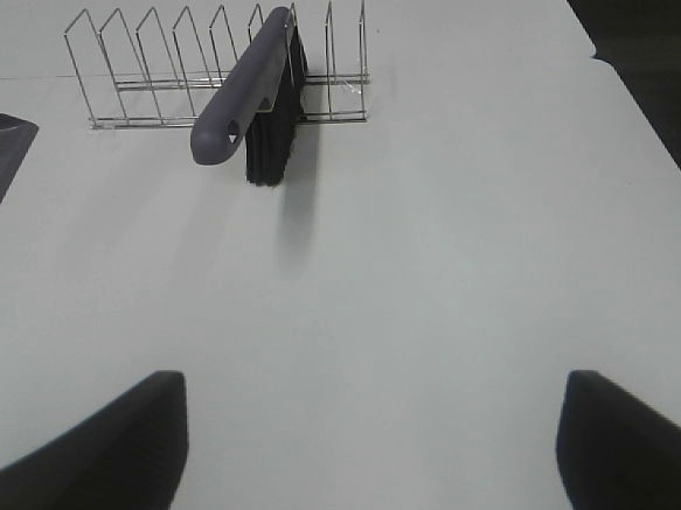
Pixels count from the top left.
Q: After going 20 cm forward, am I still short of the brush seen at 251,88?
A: Yes
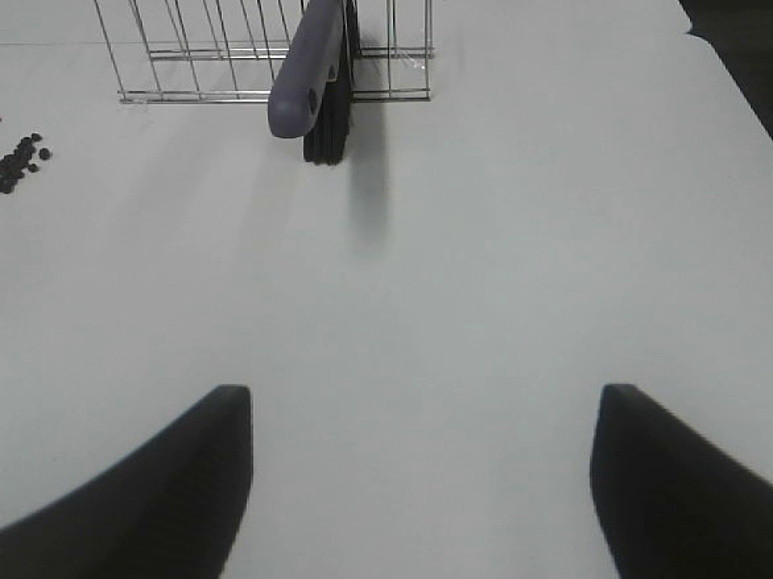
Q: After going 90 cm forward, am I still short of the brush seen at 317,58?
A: No
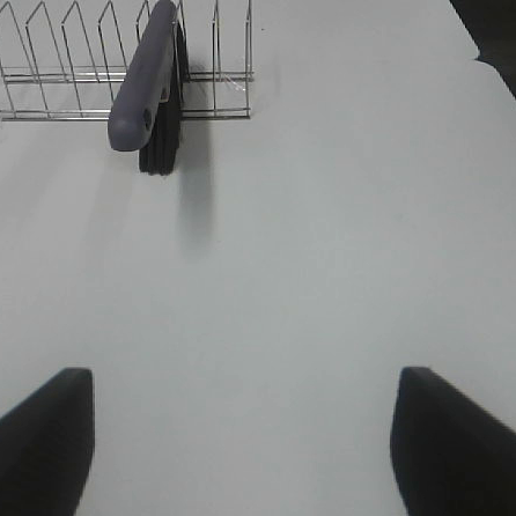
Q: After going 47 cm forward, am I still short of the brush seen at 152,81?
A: No
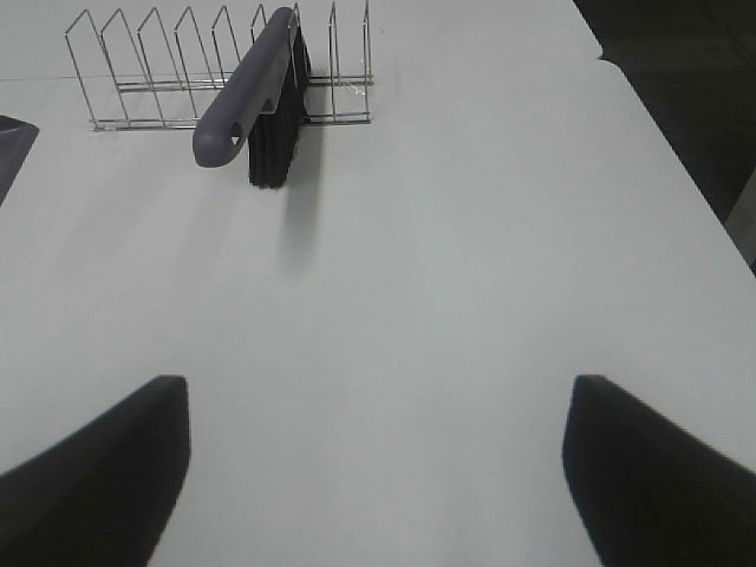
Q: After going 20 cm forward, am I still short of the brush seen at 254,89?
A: Yes
